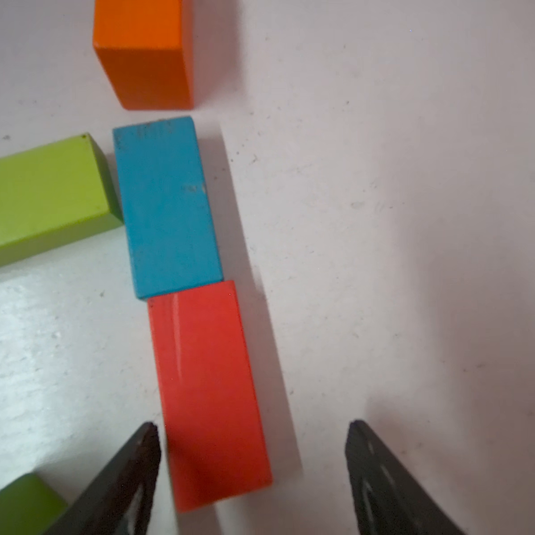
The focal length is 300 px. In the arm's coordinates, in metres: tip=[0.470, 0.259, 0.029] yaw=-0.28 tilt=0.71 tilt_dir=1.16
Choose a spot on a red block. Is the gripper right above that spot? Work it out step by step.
Red block: pixel (209, 393)
Spot straight below the gripper: (259, 438)
Gap right in the picture ≈ -0.016 m
Gap up in the picture ≈ 0.013 m
Picture right, in the arm's axes = (cos(yaw), sin(yaw)) = (cos(-0.28), sin(-0.28)) = (0.961, -0.276)
Picture up, in the arm's axes = (-sin(yaw), cos(yaw)) = (0.276, 0.961)
Move = gap right × picture right + gap up × picture up = -0.016 × (0.961, -0.276) + 0.013 × (0.276, 0.961) = (-0.012, 0.017) m
Goal = tip + move = (0.470, 0.259) + (-0.012, 0.017) = (0.458, 0.276) m
Distance to move = √((-0.012)² + 0.017²) = 0.021 m
Lined up (within 0.02 m)? 0.021 ≥ 0.02, so no
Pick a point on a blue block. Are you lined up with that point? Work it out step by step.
Blue block: pixel (168, 204)
Spot straight below the gripper: (259, 438)
Gap right in the picture ≈ -0.033 m
Gap up in the picture ≈ 0.071 m
Picture right, in the arm's axes = (cos(yaw), sin(yaw)) = (cos(-0.28), sin(-0.28)) = (0.961, -0.276)
Picture up, in the arm's axes = (-sin(yaw), cos(yaw)) = (0.276, 0.961)
Move = gap right × picture right + gap up × picture up = -0.033 × (0.961, -0.276) + 0.071 × (0.276, 0.961) = (-0.012, 0.077) m
Goal = tip + move = (0.470, 0.259) + (-0.012, 0.077) = (0.458, 0.336) m
Distance to move = √((-0.012)² + 0.077²) = 0.078 m
Lined up (within 0.02 m)? 0.078 ≥ 0.02, so no
